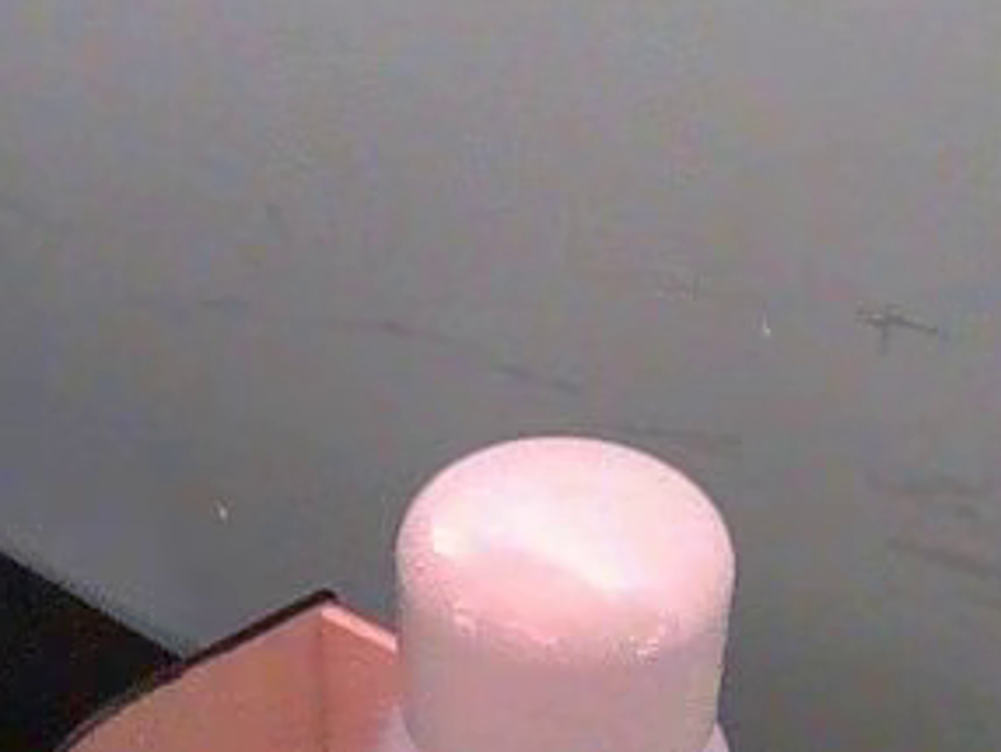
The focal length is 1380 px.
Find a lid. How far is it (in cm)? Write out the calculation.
Pixel: (565, 561)
Edges: (400, 626), (726, 626)
Span in the image = 726 − 400 = 326 px
Real span ≈ 3.1 cm
Distance from the camera = focal length × real span / span in the image = 1380 × 3.1 / 326 = 13.1 cm
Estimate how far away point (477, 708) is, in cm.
13.0
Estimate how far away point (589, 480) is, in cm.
13.6
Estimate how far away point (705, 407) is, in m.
0.390
